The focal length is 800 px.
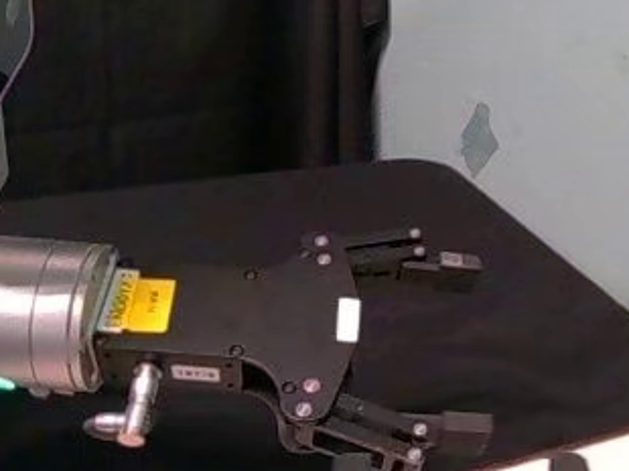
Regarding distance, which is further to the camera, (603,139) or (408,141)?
(408,141)

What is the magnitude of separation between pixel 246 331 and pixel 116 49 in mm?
637

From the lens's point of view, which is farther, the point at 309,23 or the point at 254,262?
the point at 309,23

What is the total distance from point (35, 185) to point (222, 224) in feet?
1.004

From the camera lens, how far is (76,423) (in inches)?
18.52

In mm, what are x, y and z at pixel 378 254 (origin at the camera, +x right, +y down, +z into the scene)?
(28, 8, 340)

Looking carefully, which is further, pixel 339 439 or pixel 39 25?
pixel 39 25

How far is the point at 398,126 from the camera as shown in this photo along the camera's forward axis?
3.070 ft

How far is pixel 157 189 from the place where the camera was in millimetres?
758

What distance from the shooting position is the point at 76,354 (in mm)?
305

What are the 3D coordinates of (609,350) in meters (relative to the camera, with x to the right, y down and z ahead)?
(0.199, 0.077, 0.518)

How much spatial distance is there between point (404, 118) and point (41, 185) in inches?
15.84

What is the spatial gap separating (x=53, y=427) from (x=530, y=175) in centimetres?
42.5

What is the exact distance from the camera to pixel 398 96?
3.025 ft

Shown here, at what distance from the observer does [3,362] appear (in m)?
0.308

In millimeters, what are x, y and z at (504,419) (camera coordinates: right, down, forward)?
(112, 108, 461)

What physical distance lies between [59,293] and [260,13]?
0.673 m

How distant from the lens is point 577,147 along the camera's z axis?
609 mm

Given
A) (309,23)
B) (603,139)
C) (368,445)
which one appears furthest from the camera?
(309,23)

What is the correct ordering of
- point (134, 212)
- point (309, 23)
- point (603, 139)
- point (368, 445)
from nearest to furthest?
point (368, 445) → point (603, 139) → point (134, 212) → point (309, 23)

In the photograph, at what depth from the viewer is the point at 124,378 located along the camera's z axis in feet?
1.039

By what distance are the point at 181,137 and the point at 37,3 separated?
20.4 centimetres

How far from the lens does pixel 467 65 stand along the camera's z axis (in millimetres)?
758
